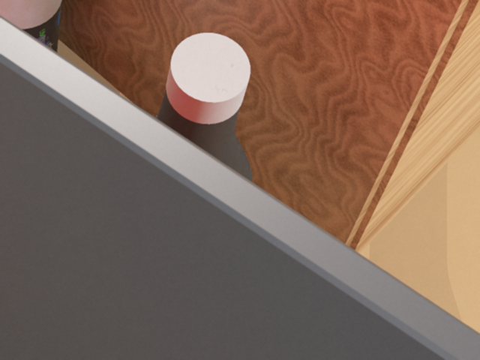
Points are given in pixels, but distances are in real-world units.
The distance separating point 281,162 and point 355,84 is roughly 10.3 cm.
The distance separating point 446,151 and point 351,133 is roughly 12.5 cm.
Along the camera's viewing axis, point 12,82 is 31.7 cm out.
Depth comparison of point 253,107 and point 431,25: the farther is point 253,107.
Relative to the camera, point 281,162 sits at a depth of 82.7 cm.
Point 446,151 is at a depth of 87.5 cm.
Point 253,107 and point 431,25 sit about 16.1 cm from each other.
